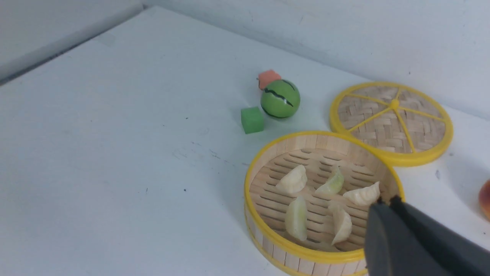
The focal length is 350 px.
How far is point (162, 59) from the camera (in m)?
0.843
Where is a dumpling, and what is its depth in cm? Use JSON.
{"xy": [363, 196], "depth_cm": 49.3}
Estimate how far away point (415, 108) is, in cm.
64.6
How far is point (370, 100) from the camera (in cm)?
66.6
